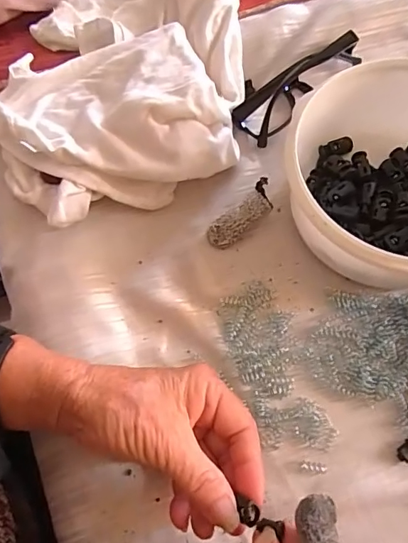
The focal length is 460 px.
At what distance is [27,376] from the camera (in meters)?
0.27

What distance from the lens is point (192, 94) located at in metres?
0.34

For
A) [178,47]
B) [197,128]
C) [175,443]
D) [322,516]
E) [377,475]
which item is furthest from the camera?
[178,47]

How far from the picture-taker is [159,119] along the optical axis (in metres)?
0.35

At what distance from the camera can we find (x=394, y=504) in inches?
11.54

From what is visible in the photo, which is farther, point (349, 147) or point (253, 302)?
point (349, 147)

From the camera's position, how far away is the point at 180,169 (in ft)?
1.14

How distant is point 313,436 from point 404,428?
0.06 meters

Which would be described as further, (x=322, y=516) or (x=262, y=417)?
(x=262, y=417)

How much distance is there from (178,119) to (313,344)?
0.19m

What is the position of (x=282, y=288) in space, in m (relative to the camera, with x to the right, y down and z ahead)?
(0.060, 0.013, 0.347)

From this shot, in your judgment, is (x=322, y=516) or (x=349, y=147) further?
(x=349, y=147)

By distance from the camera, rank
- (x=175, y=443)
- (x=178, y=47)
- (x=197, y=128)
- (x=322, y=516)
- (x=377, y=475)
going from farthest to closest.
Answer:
(x=178, y=47) > (x=197, y=128) > (x=377, y=475) > (x=175, y=443) > (x=322, y=516)

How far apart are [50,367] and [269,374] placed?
0.15 metres

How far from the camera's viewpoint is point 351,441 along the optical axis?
30.8cm

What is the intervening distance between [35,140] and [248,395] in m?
0.26

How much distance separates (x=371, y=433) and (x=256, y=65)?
1.047 feet

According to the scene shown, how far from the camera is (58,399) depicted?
26.1cm

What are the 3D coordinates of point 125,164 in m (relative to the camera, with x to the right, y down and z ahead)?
(-0.060, -0.083, 0.354)

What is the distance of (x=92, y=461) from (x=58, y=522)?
45mm

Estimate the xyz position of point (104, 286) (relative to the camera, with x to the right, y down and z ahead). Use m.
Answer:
(-0.076, 0.011, 0.353)

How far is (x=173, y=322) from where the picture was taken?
343mm

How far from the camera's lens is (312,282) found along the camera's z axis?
34.8 cm
